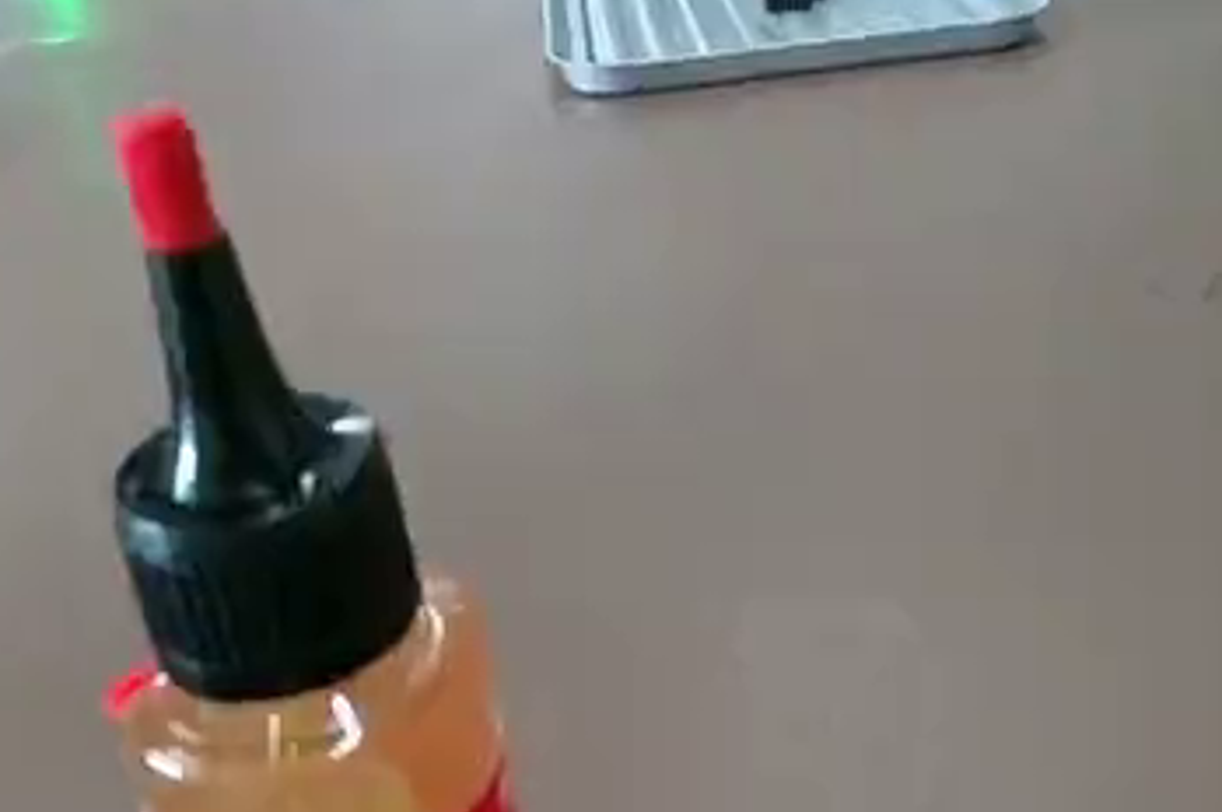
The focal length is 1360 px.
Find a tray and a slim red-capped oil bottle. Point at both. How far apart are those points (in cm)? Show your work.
Tray: pixel (656, 8), depth ≈ 63.0 cm
Slim red-capped oil bottle: pixel (316, 750), depth ≈ 10.7 cm
Difference across the image ≈ 22.9 cm
Depth difference = 63.0 - 10.7 = 52.3 cm
Distance = √(difference across the image² + depth difference²) = √(22.9² + 52.3²) = 57.1 cm
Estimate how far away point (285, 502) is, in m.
0.102
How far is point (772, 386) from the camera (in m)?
0.317
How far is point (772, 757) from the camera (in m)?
0.213
